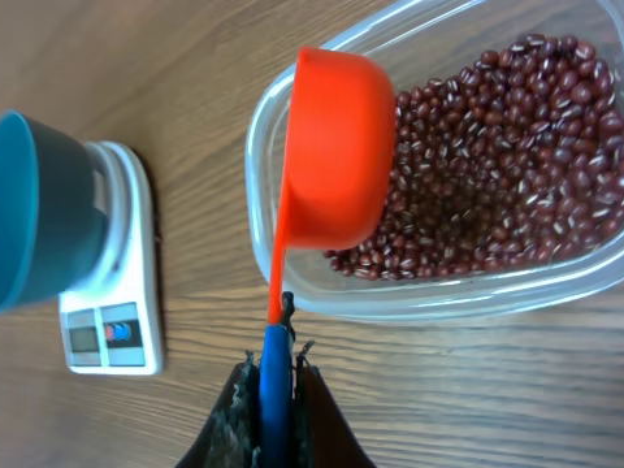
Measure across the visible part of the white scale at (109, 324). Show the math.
Physical size ~ 21.1 cm
Opposite edges: (98, 141), (114, 373)
Apparent size = sqrt((114 - 98)**2 + (373 - 141)**2) = 233 px
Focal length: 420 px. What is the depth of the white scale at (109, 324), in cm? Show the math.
Distance = focal length * physical size / apparent size = 420 * 21.1 / 233 = 38.0 cm
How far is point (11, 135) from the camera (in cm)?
38.1
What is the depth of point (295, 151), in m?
0.113
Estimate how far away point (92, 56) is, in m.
0.494
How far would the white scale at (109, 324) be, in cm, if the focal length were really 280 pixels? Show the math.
Distance = focal length * physical size / apparent size = 280 * 21.1 / 233 = 25.4 cm
